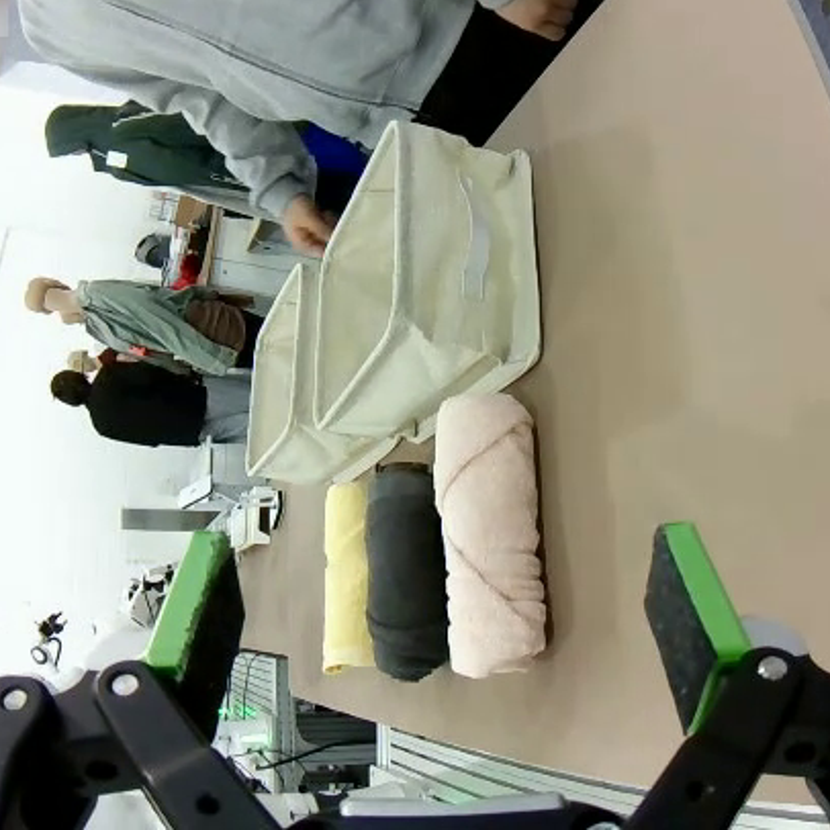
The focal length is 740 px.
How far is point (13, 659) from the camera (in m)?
3.681
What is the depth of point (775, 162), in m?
0.393
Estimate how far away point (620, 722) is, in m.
0.438
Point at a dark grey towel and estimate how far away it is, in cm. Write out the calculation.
Position in the image: (403, 528)
Edge pixels: (400, 466), (409, 679)
Span in pixels = √((409 - 400)² + (679 - 466)²) = 213 px
Real span ≈ 20.4 cm
Distance = focal length · real span / span in pixels = 740 · 20.4 / 213 = 70.9 cm
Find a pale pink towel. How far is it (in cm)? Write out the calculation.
Position in the image: (485, 477)
Edge pixels: (479, 395), (499, 672)
Span in pixels = √((499 - 479)² + (672 - 395)²) = 278 px
Real span ≈ 21.0 cm
Distance = focal length · real span / span in pixels = 740 · 21.0 / 278 = 55.9 cm
